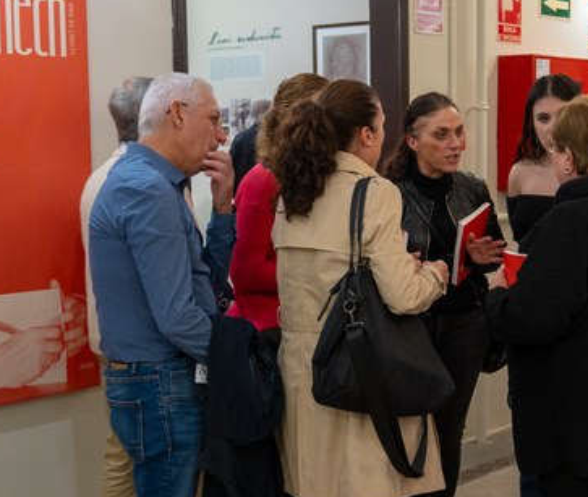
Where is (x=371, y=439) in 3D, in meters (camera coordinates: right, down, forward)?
(0.18, 0.44, 2.63)

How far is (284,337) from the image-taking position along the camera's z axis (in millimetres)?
2728

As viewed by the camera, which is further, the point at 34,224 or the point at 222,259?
the point at 34,224

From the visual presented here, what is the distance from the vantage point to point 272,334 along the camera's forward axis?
2745 mm

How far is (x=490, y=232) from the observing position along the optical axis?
3420mm

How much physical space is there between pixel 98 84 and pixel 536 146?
1460 mm

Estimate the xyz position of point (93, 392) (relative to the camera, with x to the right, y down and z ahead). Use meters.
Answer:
(-0.67, 0.48, 3.85)

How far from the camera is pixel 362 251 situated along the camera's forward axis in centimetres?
259

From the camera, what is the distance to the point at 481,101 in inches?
215

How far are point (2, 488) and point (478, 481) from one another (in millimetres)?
2094

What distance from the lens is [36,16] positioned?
3586mm

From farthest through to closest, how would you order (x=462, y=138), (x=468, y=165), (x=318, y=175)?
1. (x=468, y=165)
2. (x=462, y=138)
3. (x=318, y=175)

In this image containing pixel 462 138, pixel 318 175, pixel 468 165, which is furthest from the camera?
pixel 468 165

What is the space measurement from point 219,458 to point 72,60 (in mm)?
1584

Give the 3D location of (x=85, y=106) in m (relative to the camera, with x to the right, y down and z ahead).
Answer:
(-0.68, -0.47, 3.74)

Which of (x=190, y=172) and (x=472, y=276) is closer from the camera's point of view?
(x=190, y=172)

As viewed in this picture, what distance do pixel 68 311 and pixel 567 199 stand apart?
68.9 inches

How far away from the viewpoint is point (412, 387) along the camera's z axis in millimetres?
2571

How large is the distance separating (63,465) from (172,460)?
1.16 meters

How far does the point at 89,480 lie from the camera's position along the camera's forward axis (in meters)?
3.90

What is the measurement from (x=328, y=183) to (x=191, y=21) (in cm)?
697

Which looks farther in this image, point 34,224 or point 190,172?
point 34,224

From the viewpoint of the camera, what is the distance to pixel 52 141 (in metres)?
3.65
